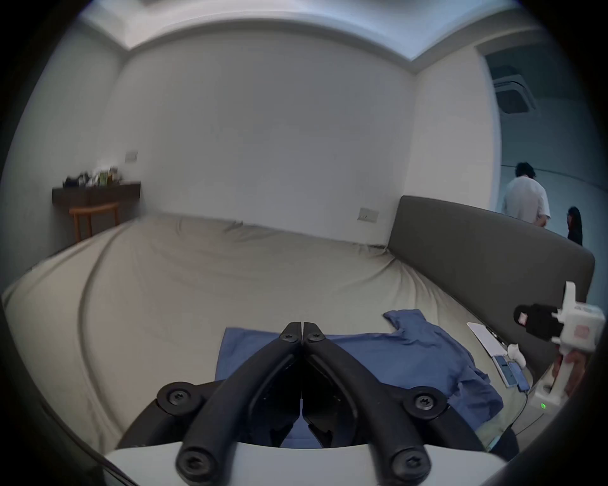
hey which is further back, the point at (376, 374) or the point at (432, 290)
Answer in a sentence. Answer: Comparing the point at (376, 374) with the point at (432, 290), the object at greater depth is the point at (432, 290).
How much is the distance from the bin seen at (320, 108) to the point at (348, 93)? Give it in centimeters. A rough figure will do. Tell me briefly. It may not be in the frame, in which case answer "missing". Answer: missing
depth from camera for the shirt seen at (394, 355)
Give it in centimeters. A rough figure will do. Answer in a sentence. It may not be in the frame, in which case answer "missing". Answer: As far as I can tell, the shirt seen at (394, 355) is 37cm from the camera.
